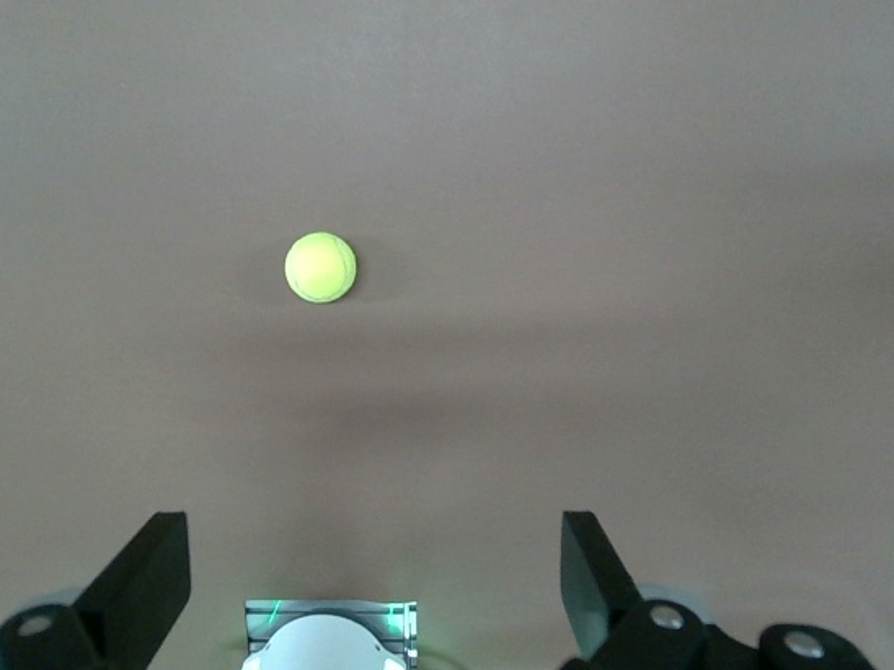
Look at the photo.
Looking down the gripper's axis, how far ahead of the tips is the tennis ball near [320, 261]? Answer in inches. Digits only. 16.7
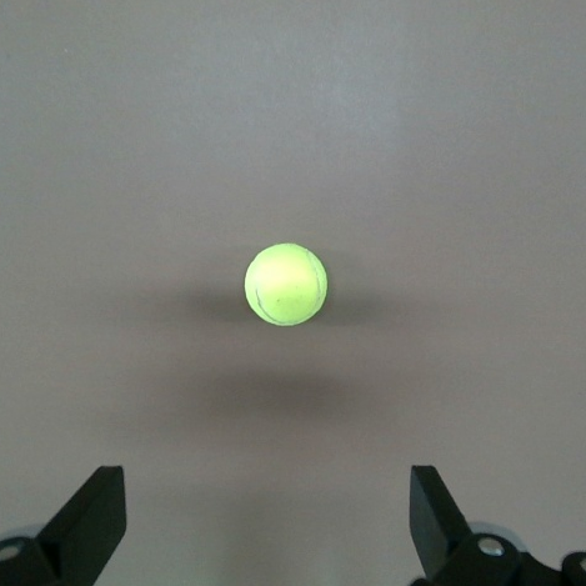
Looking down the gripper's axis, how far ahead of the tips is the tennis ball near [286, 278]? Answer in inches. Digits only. 8.4
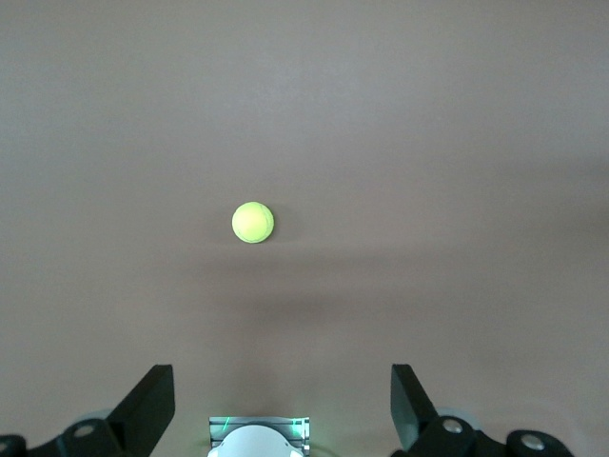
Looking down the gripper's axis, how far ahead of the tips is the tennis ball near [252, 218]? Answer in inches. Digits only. 16.7
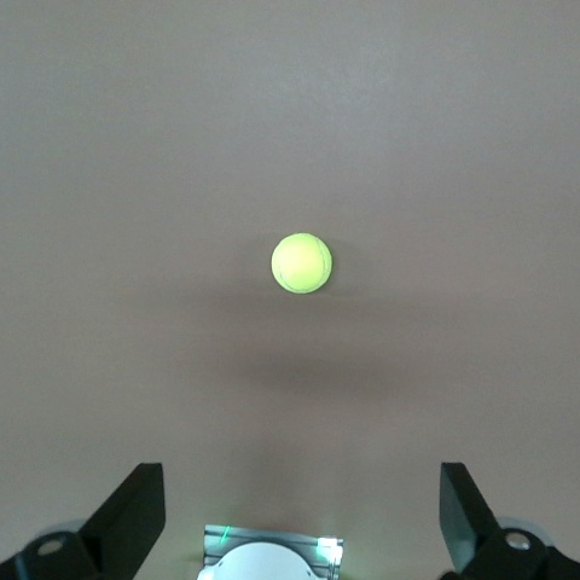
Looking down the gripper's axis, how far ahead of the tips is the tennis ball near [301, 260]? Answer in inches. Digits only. 13.6
